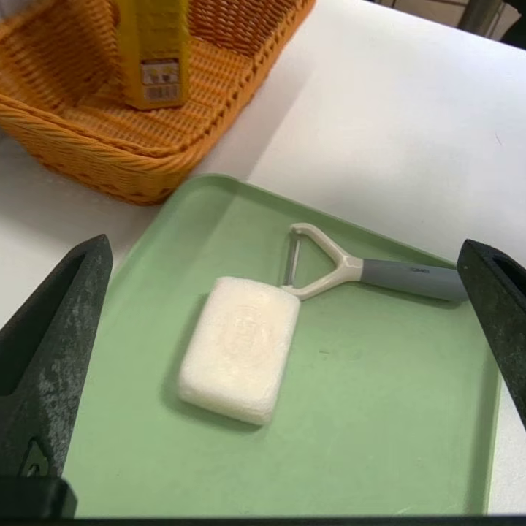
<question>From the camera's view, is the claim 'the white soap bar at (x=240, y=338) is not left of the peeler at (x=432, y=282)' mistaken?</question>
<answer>Yes.</answer>
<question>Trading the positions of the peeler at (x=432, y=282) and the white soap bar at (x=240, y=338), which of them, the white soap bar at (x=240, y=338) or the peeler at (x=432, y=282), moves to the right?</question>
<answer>The white soap bar.</answer>
